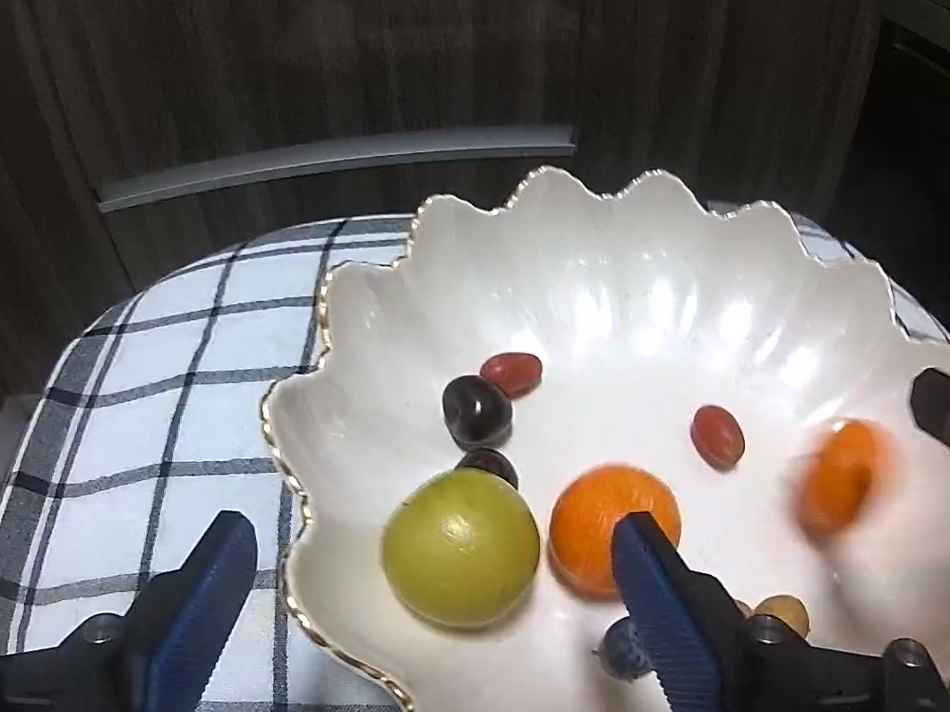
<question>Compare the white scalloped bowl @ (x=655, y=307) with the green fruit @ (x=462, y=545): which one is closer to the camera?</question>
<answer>the green fruit</answer>
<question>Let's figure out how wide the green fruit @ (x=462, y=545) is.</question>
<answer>approx. 4.8 cm</answer>
